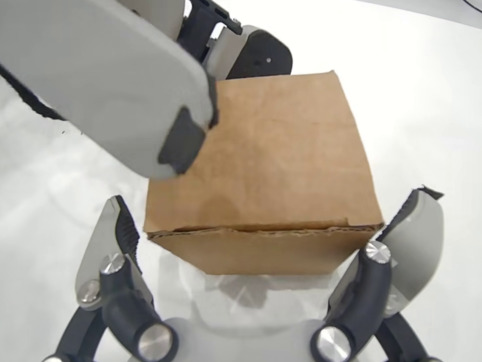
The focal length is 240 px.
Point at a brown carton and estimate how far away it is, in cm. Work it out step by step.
Pixel: (276, 193)
Endpoints: (148, 186), (369, 170)
Span in the image = √((369 - 148)² + (186 - 170)²) = 222 px
True span ≈ 8.0 cm
Depth = focal length × true span / span in the image = 240 × 8.0 / 222 = 8.6 cm
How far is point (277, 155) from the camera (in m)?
0.088
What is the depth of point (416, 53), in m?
0.237
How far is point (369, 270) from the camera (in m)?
0.073
